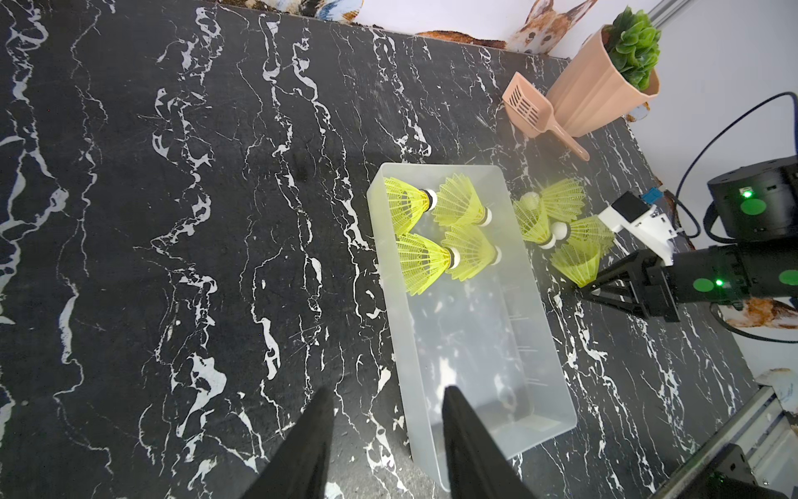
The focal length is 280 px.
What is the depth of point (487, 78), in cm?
50.3
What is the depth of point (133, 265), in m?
0.244
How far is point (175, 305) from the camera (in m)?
0.246
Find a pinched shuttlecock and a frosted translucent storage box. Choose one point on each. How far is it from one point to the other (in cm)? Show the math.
Pinched shuttlecock: pixel (458, 210), depth ≈ 33.8 cm
Frosted translucent storage box: pixel (469, 331), depth ≈ 34.0 cm
Difference across the image ≈ 13.9 cm
Depth difference = 34.0 - 33.8 = 0.2 cm
Distance = sqrt(difference across the image^2 + depth difference^2) = sqrt(13.9^2 + 0.2^2) = 13.9 cm
